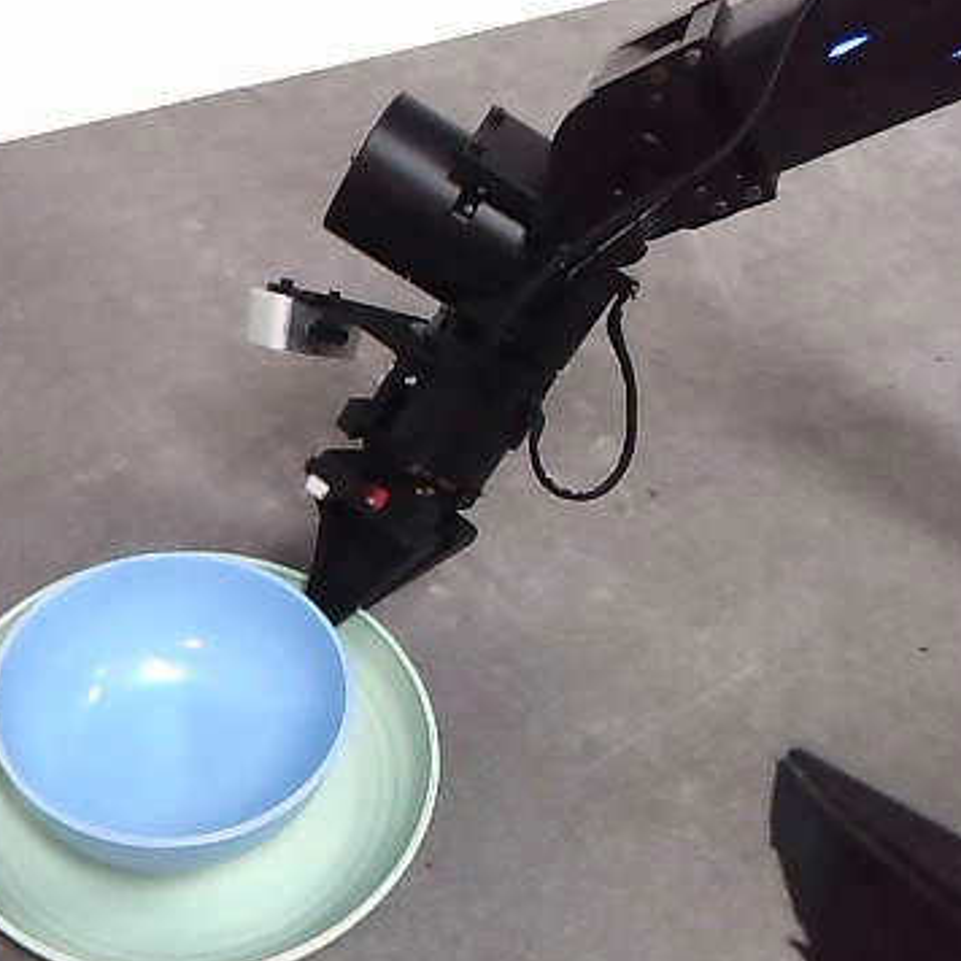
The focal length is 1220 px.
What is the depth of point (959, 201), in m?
0.93
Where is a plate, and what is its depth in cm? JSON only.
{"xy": [230, 921], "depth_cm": 44.7}
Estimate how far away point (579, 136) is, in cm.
43.2
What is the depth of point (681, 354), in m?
0.75
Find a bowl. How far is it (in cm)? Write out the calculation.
Position in the image: (171, 687)
Edge pixels: (47, 825), (288, 584)
Apparent size = √((288 − 47)² + (825 − 584)²) = 341 px
Physical size ≈ 13.6 cm
Distance from the camera = focal length × physical size / apparent size = 1220 × 13.6 / 341 = 48.7 cm
